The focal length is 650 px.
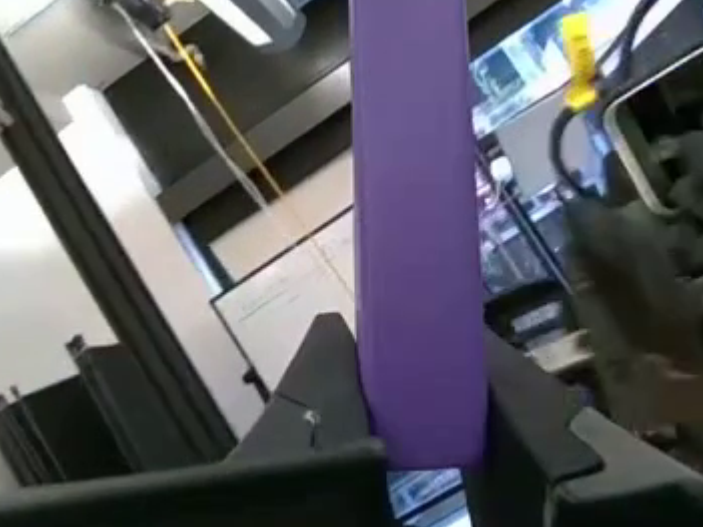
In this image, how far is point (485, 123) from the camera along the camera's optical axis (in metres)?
3.586

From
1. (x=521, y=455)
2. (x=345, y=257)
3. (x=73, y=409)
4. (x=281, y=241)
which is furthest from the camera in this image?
(x=281, y=241)

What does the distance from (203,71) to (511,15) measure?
71.47 inches

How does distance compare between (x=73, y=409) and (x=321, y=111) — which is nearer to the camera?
(x=73, y=409)

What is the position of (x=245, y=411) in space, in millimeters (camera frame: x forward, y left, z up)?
(3612, 577, -807)

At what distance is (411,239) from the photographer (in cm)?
7.9

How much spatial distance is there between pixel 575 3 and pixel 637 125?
147.71 inches

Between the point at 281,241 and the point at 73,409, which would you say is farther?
the point at 281,241

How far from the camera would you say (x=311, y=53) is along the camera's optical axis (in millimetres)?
3724

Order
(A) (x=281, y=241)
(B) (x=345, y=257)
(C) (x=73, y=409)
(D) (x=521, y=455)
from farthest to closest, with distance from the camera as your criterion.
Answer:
(A) (x=281, y=241), (B) (x=345, y=257), (C) (x=73, y=409), (D) (x=521, y=455)

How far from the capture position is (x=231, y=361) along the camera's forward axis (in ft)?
12.053

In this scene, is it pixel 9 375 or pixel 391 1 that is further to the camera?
pixel 9 375

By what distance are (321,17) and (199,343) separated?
1981mm

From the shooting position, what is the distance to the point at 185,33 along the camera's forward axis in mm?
3859

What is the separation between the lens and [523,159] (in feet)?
10.578

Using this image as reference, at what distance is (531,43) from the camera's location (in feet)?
11.540

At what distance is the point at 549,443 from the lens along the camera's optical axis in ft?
0.218

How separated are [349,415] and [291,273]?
3.482 m

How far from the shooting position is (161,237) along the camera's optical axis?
3763 millimetres

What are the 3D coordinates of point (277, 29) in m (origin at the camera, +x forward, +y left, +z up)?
(2.486, 0.285, 0.907)

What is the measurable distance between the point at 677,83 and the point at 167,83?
3.959 m

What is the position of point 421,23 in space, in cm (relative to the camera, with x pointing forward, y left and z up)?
(8.2, -0.9, 3.1)

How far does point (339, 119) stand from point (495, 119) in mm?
895
